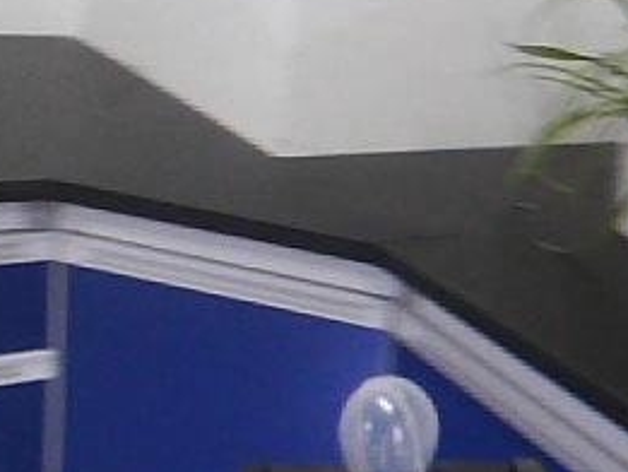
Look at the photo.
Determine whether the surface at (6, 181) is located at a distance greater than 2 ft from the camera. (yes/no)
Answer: Yes
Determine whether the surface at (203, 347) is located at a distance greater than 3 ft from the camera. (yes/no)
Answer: Yes
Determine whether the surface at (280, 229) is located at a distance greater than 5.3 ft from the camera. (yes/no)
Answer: No
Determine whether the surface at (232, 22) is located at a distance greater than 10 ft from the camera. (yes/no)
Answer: No
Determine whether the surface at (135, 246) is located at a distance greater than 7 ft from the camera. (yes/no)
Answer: No
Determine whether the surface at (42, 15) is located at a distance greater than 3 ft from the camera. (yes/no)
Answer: Yes
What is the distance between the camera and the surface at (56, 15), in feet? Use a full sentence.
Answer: From the viewpoint of this photo, the surface at (56, 15) is 6.4 ft away.
